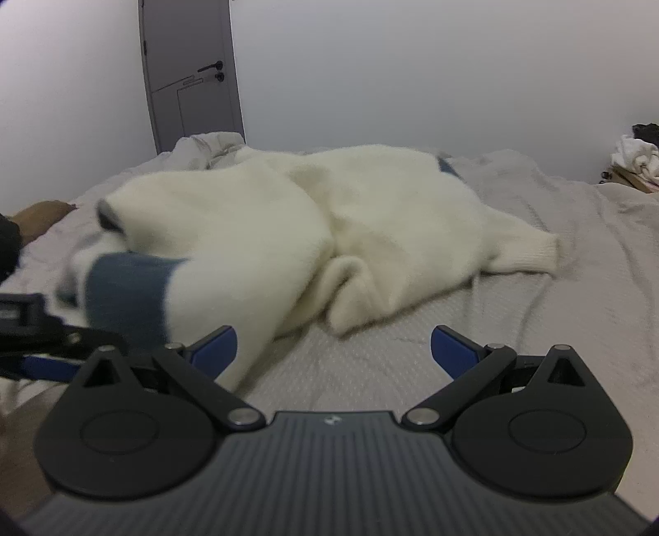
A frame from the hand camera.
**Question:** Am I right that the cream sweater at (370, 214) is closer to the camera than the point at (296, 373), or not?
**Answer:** no

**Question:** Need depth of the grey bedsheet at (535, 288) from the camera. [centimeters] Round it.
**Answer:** Maybe 24 centimeters.

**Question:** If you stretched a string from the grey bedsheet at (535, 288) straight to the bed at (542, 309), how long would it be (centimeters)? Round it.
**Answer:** approx 3 centimeters

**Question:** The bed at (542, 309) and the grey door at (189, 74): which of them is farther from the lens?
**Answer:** My answer is the grey door.

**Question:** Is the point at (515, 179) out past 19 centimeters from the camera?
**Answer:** yes

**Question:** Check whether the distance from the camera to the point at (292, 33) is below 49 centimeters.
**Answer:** no

